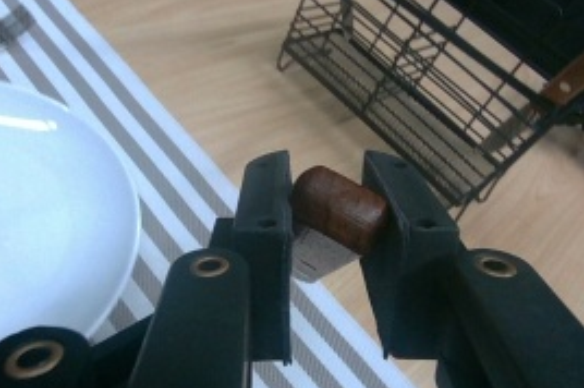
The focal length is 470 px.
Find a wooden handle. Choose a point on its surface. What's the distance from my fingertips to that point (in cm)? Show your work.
Where the fingertips would meet: pixel (321, 208), depth: about 11.4 cm
Wooden handle: pixel (336, 205), depth: about 9.1 cm
Forward = object depth - fingertip depth = 9.1 - 11.4 = -2.3 cm
Right of the fingertips: about 0.1 cm
Down from the fingertips: about -0.2 cm
Distance = sqrt(forward^2 + right^2 + down^2) = sqrt((-2.3)^2 + 0.1^2 + (-0.2)^2) = 2.3 cm
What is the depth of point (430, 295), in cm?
7.9
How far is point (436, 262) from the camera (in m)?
0.08
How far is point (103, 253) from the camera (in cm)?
25.3
